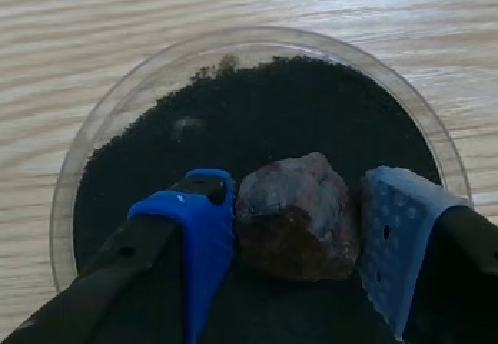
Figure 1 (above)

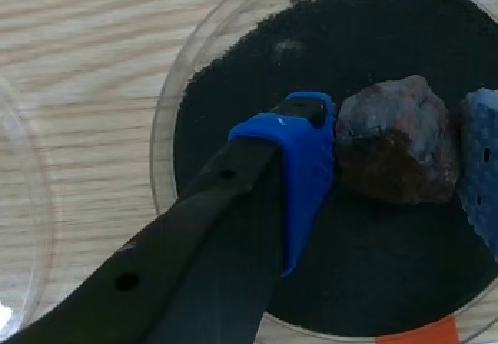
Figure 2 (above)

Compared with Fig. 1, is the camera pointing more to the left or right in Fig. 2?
left

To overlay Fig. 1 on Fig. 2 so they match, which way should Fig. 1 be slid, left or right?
right

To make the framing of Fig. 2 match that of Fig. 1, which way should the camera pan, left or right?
right

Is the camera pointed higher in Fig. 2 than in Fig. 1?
no

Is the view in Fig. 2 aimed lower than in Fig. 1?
yes

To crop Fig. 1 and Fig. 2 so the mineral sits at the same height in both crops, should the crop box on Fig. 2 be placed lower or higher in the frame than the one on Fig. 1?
higher

